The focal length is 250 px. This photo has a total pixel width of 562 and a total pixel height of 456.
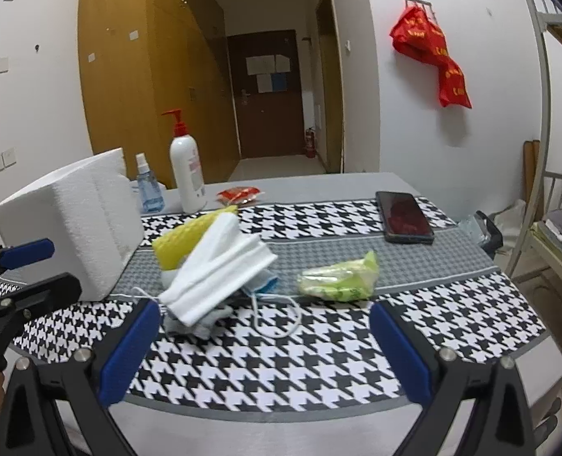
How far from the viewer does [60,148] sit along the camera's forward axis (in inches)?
40.17

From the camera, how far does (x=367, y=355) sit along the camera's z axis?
0.19m

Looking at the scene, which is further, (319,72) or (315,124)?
(315,124)

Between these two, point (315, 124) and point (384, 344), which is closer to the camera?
point (384, 344)

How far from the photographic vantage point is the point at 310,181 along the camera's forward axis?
0.57 meters

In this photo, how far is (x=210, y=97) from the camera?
2363mm

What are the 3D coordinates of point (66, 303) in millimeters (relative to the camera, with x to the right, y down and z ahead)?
(-114, 41, 94)

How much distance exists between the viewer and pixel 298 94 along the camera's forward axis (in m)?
3.46

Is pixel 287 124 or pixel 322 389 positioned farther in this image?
pixel 287 124

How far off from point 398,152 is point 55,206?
1478 millimetres

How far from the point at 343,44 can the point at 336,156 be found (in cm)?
144.7

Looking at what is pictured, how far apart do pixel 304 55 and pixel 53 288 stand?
4053 millimetres

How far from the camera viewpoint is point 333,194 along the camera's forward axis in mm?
488

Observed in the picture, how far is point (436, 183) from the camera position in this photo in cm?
135.3

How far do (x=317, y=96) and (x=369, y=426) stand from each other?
353.4 centimetres

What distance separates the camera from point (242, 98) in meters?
3.48

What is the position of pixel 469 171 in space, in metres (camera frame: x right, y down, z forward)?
(1.258, -0.373, 1.297)
